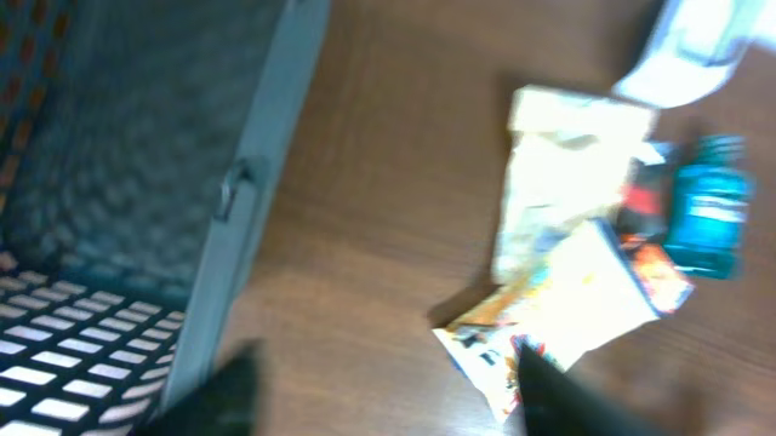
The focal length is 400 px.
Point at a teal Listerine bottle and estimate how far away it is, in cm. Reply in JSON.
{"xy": [712, 187], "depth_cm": 45.9}
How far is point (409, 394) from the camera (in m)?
0.449
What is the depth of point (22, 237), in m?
0.371
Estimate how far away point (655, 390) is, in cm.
48.5
